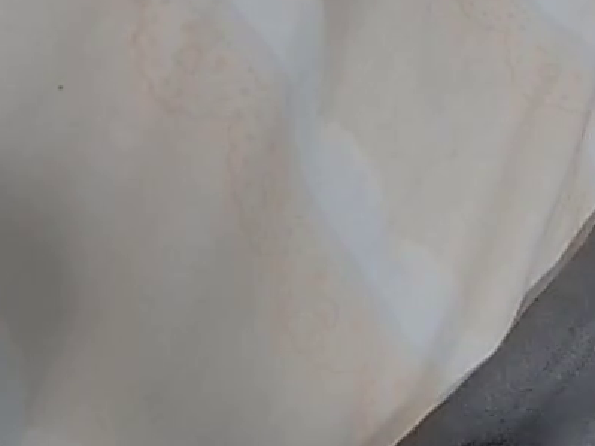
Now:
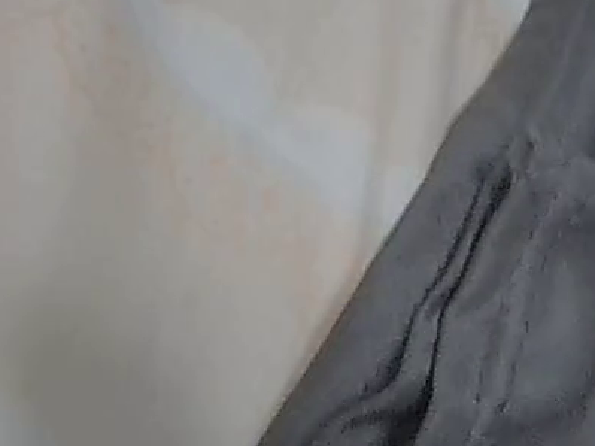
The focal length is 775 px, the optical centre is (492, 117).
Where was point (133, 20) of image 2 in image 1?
[288, 131]
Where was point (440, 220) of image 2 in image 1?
[492, 385]
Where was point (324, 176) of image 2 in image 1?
[406, 317]
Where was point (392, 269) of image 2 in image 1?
[441, 420]
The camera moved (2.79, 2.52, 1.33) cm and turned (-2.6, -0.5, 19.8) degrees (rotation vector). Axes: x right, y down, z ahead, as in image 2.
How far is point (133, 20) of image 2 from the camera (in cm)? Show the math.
Same point in image 1: (288, 131)
Lens distortion: too large to triangulate
Depth ≈ 12.6 cm
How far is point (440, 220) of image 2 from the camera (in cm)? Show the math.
Same point in image 1: (492, 385)
Lens distortion: too large to triangulate
Depth ≈ 14.1 cm
